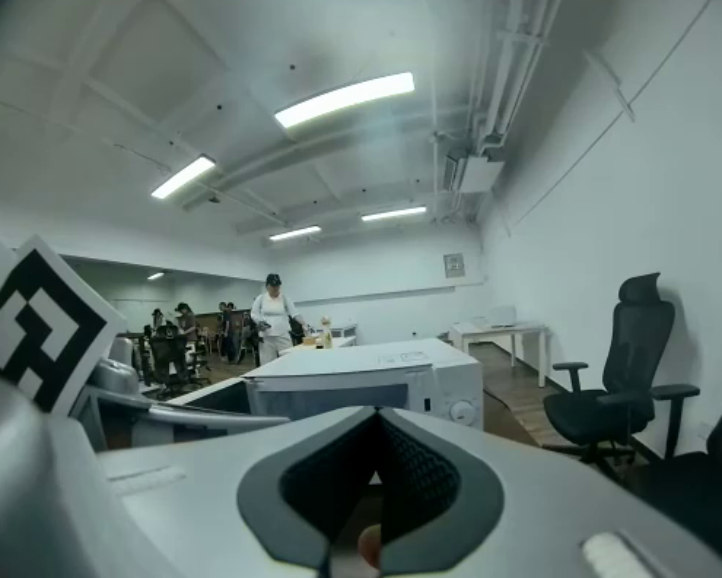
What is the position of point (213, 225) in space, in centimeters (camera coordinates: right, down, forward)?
(-320.4, -139.3, 435.4)

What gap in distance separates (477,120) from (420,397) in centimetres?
280.0

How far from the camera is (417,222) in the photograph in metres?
4.85

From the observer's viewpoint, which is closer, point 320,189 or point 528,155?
point 528,155

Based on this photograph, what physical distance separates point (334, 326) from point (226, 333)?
2.62m

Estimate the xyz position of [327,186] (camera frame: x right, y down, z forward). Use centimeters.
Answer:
(-62.0, -184.8, 382.8)

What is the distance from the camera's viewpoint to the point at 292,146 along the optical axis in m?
2.78

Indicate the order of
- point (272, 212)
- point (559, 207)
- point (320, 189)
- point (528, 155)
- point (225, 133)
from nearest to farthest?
1. point (559, 207)
2. point (528, 155)
3. point (225, 133)
4. point (320, 189)
5. point (272, 212)

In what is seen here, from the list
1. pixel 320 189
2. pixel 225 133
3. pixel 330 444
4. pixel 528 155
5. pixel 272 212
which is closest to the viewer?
pixel 330 444

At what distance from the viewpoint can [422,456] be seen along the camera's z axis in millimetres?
69

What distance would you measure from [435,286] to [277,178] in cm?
368.0

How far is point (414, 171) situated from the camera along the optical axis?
343.4 cm

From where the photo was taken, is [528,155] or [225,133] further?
[225,133]

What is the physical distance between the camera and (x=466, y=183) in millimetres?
2882

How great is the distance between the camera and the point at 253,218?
185.02 inches

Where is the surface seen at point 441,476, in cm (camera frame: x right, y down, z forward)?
(2.6, 6.3, 5.7)

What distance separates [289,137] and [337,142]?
2.180 feet

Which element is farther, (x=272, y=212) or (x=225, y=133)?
(x=272, y=212)

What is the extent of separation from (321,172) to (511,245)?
125.59 inches

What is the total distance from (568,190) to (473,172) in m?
1.45

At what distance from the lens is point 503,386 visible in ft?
7.40

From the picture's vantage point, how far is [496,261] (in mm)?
3513

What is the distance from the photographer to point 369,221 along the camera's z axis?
4872 millimetres
